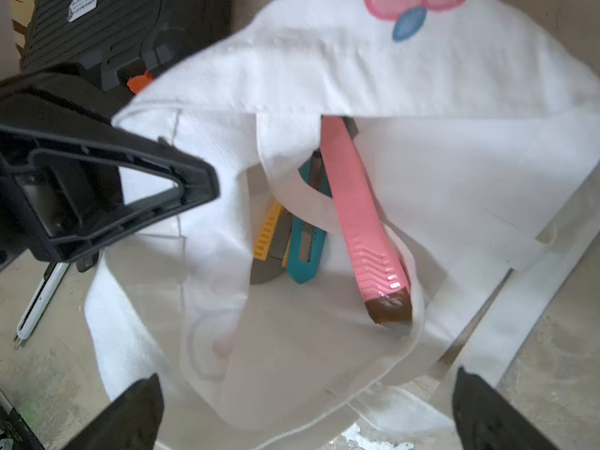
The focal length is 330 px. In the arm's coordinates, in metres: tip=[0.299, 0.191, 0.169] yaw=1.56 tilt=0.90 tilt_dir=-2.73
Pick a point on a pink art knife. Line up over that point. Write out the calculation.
Pink art knife: pixel (354, 211)
Spot straight below the gripper: (411, 360)
Error right in the image ~ -0.026 m
Error up in the image ~ 0.094 m
Image right, in the arm's axes = (cos(yaw), sin(yaw)) = (cos(1.56), sin(1.56)) = (0.011, 1.000)
Image up, in the arm's axes = (-sin(yaw), cos(yaw)) = (-1.000, 0.011)
Move = error right * image right + error up * image up = -0.026 * (0.011, 1.000) + 0.094 * (-1.000, 0.011) = (-0.094, -0.025) m
Goal = tip + move = (0.299, 0.191) + (-0.094, -0.025) = (0.205, 0.166) m
Length of the move = sqrt((-0.094)**2 + (-0.025)**2) = 0.097 m
Lined up before the move (within 0.02 m)? 0.097 >= 0.02, so no
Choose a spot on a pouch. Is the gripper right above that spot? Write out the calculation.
Pouch: pixel (421, 67)
Spot straight below the gripper: (411, 360)
Error right in the image ~ 0.041 m
Error up in the image ~ 0.092 m
Image right, in the arm's axes = (cos(yaw), sin(yaw)) = (cos(1.56), sin(1.56)) = (0.011, 1.000)
Image up, in the arm's axes = (-sin(yaw), cos(yaw)) = (-1.000, 0.011)
Move = error right * image right + error up * image up = 0.041 * (0.011, 1.000) + 0.092 * (-1.000, 0.011) = (-0.092, 0.042) m
Goal = tip + move = (0.299, 0.191) + (-0.092, 0.042) = (0.207, 0.233) m
Length of the move = sqrt((-0.092)**2 + 0.042**2) = 0.101 m
Lined up (within 0.02 m)? 0.101 >= 0.02, so no
